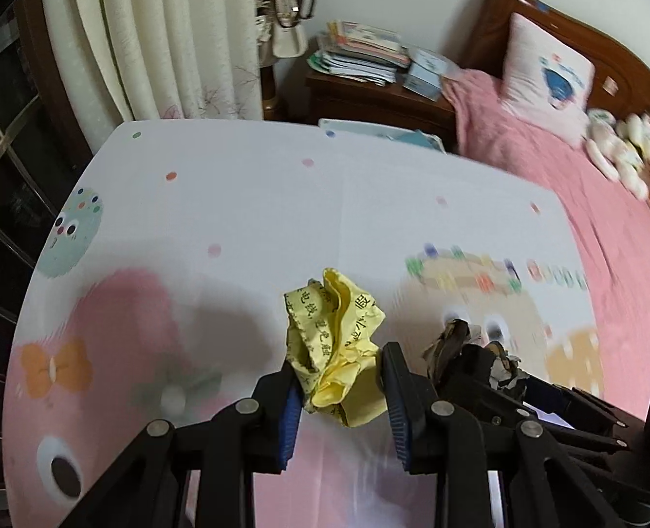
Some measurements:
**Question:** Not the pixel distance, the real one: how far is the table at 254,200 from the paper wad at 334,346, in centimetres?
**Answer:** 21.5 cm.

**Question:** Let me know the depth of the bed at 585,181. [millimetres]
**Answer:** 624 mm.

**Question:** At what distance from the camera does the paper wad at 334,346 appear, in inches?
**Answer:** 3.8 in.

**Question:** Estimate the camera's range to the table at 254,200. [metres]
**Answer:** 0.280 m.

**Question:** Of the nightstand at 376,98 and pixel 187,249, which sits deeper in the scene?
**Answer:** The nightstand at 376,98.

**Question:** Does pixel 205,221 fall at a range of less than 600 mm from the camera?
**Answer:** Yes.

